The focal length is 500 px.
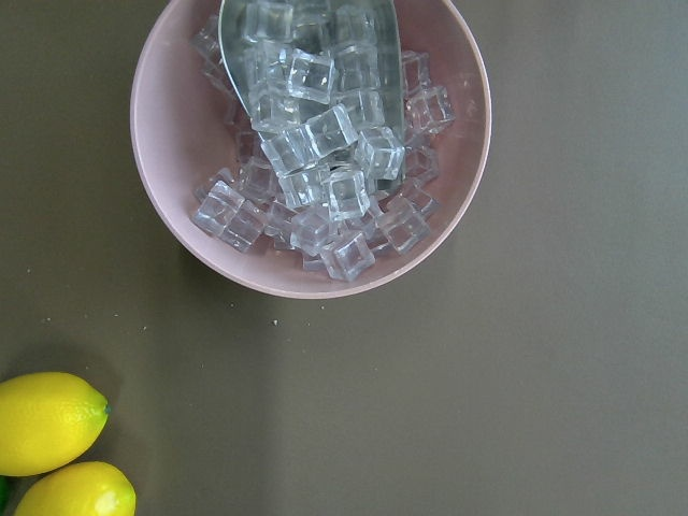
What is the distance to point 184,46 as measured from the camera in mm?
297

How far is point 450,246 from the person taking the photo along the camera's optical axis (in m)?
0.374

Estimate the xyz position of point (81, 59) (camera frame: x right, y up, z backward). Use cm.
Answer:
(-19.7, 14.7, -37.0)

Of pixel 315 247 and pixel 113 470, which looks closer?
pixel 315 247

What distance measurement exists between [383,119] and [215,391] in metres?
0.238

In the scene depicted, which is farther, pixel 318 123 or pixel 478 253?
pixel 478 253

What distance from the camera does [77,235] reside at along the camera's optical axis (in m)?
0.376

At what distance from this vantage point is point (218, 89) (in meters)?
0.335

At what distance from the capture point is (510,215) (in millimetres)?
373

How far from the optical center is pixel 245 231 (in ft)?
1.032

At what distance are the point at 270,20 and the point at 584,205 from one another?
0.846ft

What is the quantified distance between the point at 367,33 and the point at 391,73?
0.085ft

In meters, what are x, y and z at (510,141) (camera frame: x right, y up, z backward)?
(0.123, 0.086, -0.370)

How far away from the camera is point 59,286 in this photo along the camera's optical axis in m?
0.377

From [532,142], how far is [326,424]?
264mm

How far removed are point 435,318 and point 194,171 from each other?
0.203m

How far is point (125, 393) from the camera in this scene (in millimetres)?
380

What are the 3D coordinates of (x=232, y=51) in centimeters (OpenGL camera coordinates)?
(-6.4, 11.7, -28.3)

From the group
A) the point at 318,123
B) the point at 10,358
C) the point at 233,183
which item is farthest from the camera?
the point at 10,358

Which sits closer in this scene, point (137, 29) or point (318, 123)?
point (318, 123)

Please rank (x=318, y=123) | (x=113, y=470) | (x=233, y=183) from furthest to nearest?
(x=113, y=470), (x=233, y=183), (x=318, y=123)

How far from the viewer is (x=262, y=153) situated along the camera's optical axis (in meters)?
0.320

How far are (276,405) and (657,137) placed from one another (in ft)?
1.150
